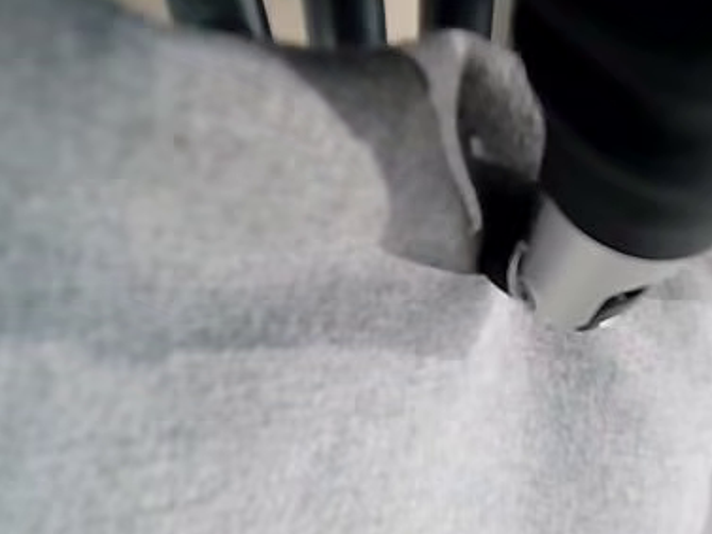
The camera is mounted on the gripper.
Work out how far the spot at pixel x=14, y=97 is from the camera's viewpoint.
0.077 m
In this picture, how far from the camera is the spot at pixel x=618, y=385?
0.114 m
Judging by depth only, is the spot at pixel x=242, y=533 nearer to the viewer than the spot at pixel x=684, y=219? Return a boolean.
false
How much farther away does the spot at pixel x=588, y=429 sit than the spot at pixel x=206, y=361?
0.020 m
Find out if the spot at pixel x=480, y=110 is farther than 0.058 m from the camera
Return a boolean.
true
